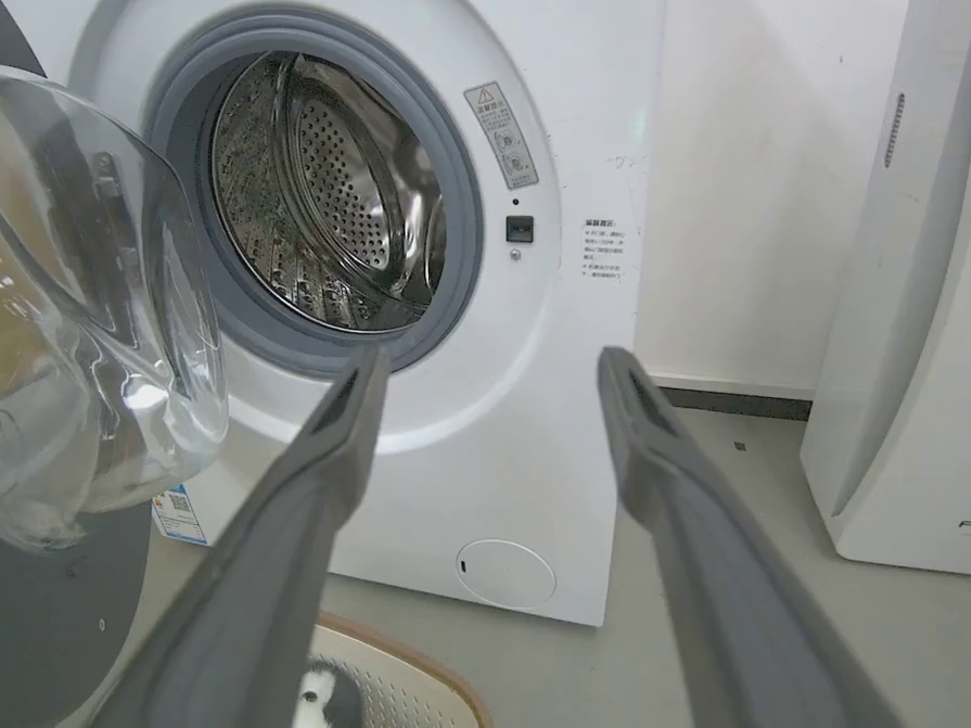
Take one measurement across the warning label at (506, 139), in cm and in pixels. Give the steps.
Physical size ≈ 8.0 cm
Opposite edges: (480, 85), (527, 184)
Apparent size = √((527 - 480)² + (184 - 85)²) = 110 px
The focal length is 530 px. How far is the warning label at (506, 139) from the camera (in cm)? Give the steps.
Depth = focal length × physical size / apparent size = 530 × 8.0 / 110 = 38.5 cm
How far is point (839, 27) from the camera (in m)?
0.717
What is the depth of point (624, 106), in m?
0.359
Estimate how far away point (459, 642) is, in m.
0.613
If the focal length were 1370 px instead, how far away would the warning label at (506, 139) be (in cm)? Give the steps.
Depth = focal length × physical size / apparent size = 1370 × 8.0 / 110 = 99.6 cm
